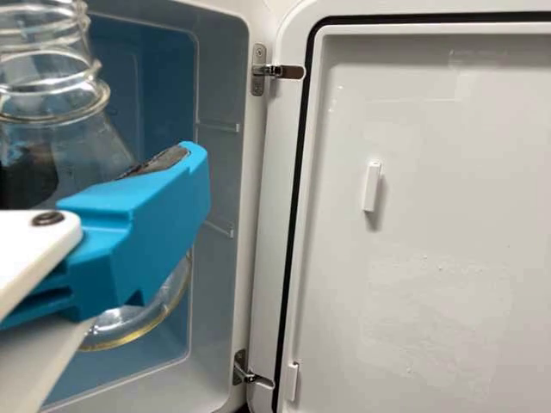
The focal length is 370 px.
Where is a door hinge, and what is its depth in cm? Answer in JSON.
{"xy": [261, 70], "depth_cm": 27.9}
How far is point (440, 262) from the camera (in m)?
0.25
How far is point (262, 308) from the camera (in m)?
0.32
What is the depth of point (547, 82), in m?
0.21
